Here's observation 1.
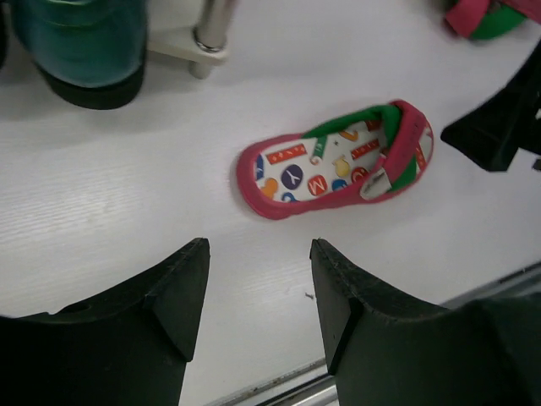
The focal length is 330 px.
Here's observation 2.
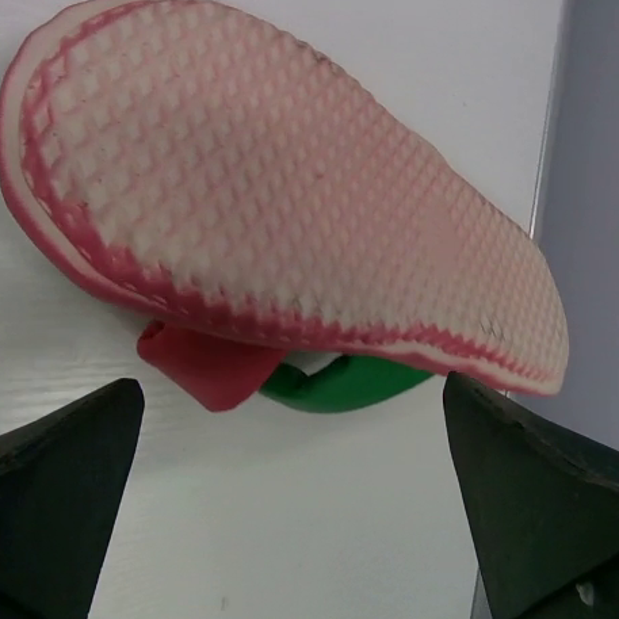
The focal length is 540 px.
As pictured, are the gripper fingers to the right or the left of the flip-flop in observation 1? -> left
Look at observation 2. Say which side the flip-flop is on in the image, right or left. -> left
